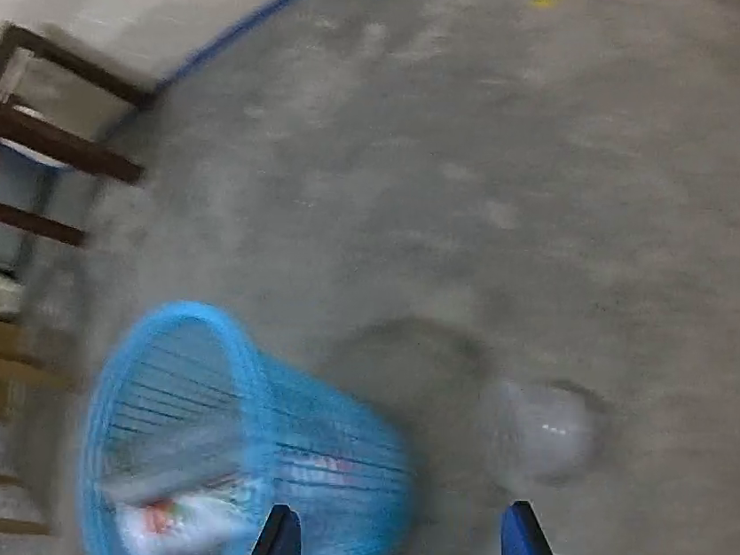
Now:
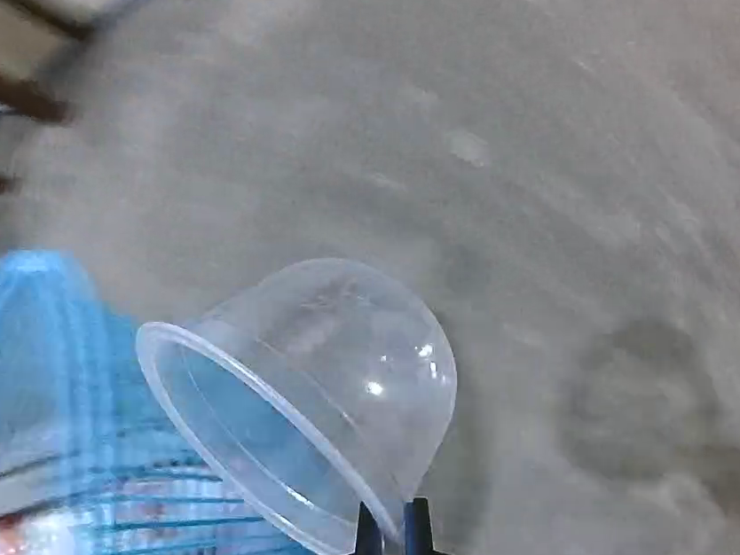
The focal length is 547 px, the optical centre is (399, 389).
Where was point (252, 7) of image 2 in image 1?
[300, 78]
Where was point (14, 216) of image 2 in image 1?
[91, 267]
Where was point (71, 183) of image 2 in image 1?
[145, 238]
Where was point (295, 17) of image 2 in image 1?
[340, 88]
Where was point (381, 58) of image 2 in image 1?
[419, 127]
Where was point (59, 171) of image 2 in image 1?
[131, 226]
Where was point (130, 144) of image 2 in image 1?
[201, 202]
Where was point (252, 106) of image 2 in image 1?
[311, 171]
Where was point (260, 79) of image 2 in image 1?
[316, 146]
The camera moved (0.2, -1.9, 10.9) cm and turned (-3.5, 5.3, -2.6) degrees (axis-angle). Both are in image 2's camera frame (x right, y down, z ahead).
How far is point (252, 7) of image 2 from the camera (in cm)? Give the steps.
In image 1: (300, 78)
Lens distortion: too large to triangulate
Depth ≈ 60.7 cm
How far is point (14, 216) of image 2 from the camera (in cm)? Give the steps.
In image 1: (91, 267)
Lens distortion: too large to triangulate
Depth ≈ 86.5 cm
